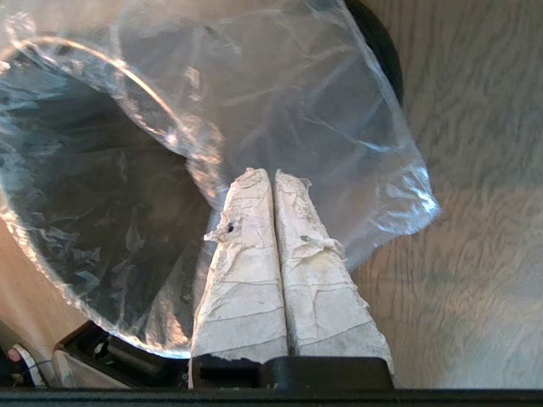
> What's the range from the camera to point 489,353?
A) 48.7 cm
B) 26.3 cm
A)
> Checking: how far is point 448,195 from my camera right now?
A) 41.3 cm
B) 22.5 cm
A)
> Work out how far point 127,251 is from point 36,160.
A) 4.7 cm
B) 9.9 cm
B)
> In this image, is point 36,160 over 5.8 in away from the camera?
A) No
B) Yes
B)
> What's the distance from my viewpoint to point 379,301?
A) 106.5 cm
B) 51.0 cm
B)
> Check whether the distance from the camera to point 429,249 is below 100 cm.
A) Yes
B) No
A)
